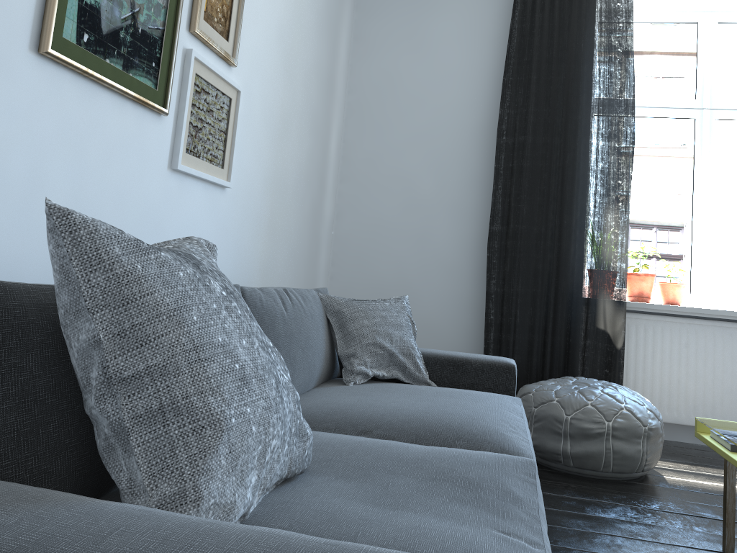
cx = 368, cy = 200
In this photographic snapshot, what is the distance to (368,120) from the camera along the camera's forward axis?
4.14m

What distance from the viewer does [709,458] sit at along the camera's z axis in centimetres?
330

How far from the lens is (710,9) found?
425 cm

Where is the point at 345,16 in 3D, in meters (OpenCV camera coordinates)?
(-0.15, -1.18, 4.06)

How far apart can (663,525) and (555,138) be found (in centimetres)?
214

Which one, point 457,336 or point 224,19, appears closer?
point 224,19

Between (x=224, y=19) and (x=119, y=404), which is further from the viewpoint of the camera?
(x=224, y=19)

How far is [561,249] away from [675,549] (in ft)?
6.03

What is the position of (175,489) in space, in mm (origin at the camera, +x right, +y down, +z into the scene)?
(-250, 374, 820)

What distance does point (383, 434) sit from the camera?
170 centimetres

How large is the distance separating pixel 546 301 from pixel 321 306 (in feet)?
5.54

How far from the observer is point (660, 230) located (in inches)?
164

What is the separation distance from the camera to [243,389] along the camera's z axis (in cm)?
95

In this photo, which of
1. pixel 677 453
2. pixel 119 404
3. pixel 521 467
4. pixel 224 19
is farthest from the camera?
pixel 677 453

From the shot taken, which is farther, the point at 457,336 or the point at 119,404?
the point at 457,336

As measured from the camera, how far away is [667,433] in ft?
12.0

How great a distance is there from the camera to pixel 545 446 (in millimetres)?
2785

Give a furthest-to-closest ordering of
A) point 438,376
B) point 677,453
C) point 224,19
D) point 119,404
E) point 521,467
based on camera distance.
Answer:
point 677,453 → point 438,376 → point 224,19 → point 521,467 → point 119,404

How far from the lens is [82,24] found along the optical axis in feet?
5.22

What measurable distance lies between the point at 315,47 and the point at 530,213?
5.11 ft

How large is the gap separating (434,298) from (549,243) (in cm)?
77

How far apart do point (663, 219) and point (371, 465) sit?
345cm

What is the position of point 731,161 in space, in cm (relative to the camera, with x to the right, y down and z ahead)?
(236, -26, 413)
